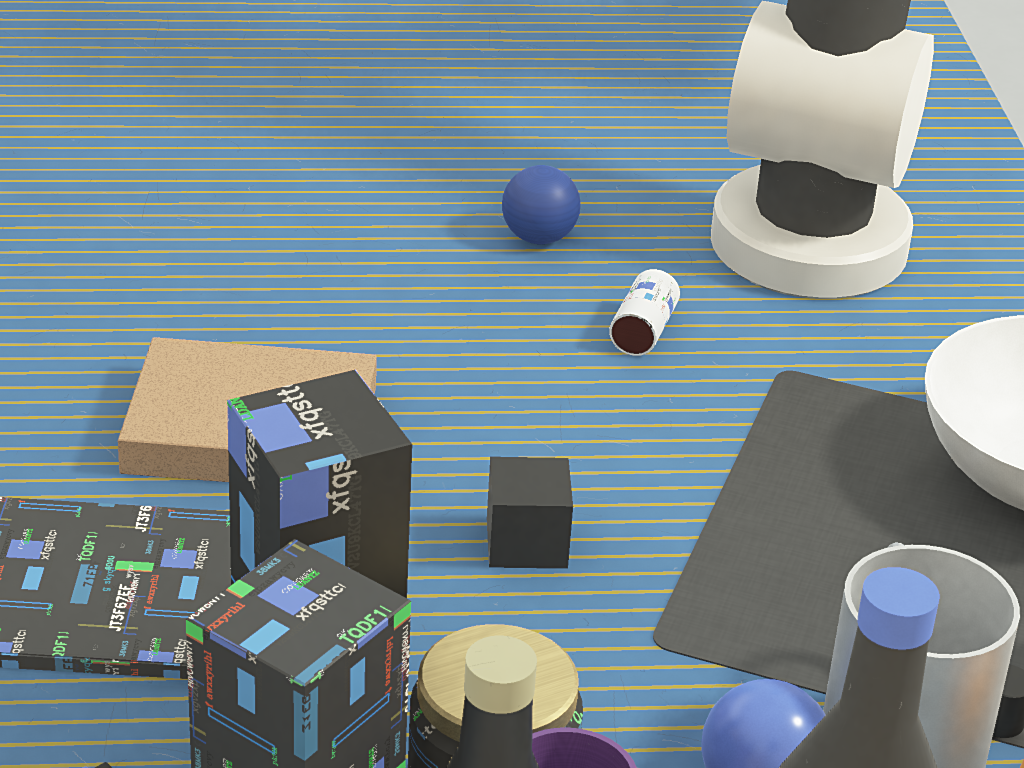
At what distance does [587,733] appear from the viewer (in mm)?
1137

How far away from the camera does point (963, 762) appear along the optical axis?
1.240 m

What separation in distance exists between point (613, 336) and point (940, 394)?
0.225 meters

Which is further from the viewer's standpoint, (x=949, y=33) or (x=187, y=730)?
(x=949, y=33)

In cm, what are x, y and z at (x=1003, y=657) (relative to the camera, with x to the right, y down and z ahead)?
(25.3, 14.1, 121.1)

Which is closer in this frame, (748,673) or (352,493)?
(352,493)

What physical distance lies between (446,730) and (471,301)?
53.8 centimetres

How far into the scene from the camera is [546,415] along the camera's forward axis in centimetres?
152.9

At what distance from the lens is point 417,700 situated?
3.851 feet

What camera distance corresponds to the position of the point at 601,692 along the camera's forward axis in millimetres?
1315

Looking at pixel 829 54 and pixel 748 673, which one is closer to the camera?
pixel 748 673

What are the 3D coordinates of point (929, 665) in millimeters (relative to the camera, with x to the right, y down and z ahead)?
(212, 143, 1193)

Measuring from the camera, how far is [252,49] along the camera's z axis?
1.929 m

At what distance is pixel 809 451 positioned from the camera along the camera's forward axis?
1.509 m

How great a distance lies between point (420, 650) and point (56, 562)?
22.0cm

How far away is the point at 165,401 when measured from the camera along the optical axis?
1.474m

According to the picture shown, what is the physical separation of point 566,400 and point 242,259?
0.275 m

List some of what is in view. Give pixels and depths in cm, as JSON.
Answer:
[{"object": "ball", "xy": [541, 204], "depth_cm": 166.5}]
